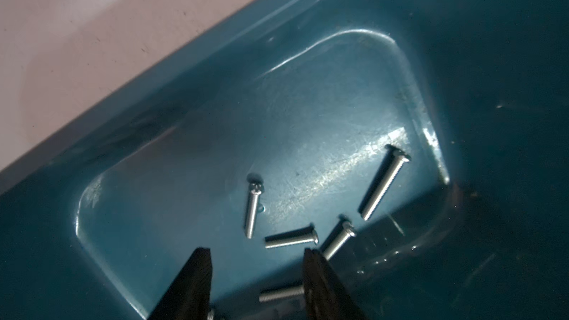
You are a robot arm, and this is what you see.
Which way must you shift to be aligned with the screw near [400, 158]: left or right?
right
how far forward must the claw go to be level with the screw near [400, 158]
No need to be exact.
5 cm
